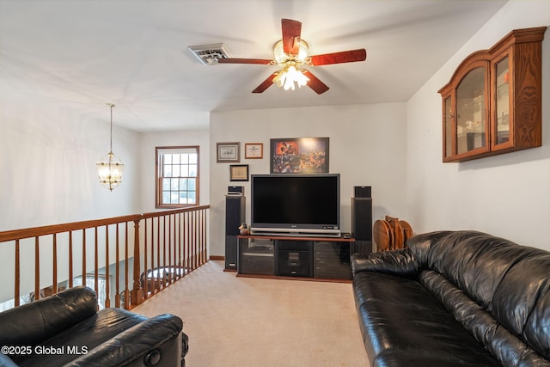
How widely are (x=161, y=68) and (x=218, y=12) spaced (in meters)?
1.18

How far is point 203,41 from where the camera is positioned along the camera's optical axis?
222 cm

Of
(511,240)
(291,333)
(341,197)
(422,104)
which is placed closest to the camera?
(511,240)

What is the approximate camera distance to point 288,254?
3531 millimetres

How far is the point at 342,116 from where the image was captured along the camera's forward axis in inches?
158

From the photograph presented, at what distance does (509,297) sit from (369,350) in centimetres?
74

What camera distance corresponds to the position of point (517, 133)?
155cm

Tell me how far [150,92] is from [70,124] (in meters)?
2.06

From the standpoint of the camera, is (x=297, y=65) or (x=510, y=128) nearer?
(x=510, y=128)

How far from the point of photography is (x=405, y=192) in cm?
388

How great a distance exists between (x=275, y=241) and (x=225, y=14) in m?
2.67

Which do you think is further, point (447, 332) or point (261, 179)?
point (261, 179)

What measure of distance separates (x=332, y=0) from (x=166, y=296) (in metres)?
3.21

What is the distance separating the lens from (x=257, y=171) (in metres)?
4.25

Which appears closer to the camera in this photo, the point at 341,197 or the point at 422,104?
the point at 422,104

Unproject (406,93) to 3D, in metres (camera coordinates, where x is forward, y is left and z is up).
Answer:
(3.49, -1.80, 1.23)

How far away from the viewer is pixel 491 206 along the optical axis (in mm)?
1985

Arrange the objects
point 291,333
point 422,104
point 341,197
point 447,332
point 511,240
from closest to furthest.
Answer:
point 447,332 → point 511,240 → point 291,333 → point 422,104 → point 341,197

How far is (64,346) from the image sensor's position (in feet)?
4.03

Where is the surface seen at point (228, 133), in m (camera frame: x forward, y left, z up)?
(4.32, 0.79, 0.84)

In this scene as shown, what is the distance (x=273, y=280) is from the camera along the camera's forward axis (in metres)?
3.43

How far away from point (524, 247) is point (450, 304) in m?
0.56

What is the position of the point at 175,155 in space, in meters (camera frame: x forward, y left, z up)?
(5.92, 2.30, 0.66)
